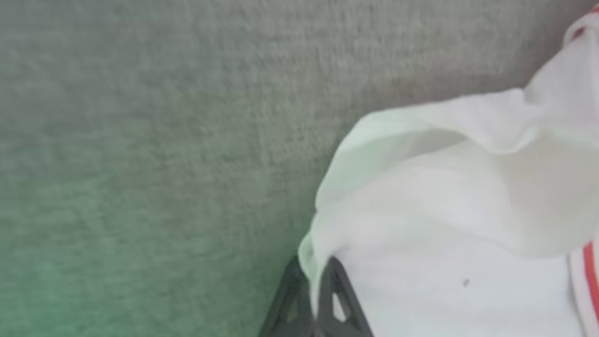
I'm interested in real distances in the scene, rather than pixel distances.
Measured point to point, point [327, 76] and point [251, 265] are 45 mm apart.
Measured point to point, point [107, 133] and point [91, 58] are 14 mm apart.
Measured point to point, point [85, 334] and point [252, 34] are 72 mm apart.
